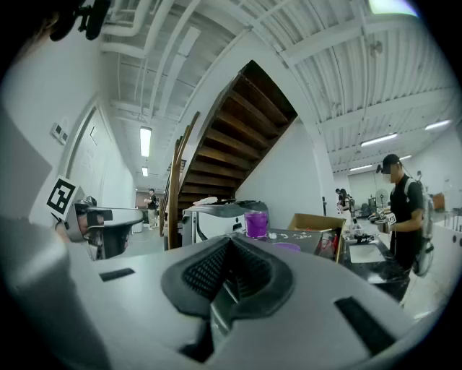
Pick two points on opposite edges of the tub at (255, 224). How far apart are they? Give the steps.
Real size ≈ 15.3 cm
Edges: (246, 224), (268, 224)
Size in pixels = 268 - 246 = 22 px
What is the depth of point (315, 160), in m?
1.398
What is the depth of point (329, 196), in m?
1.627
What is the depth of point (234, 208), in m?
1.101
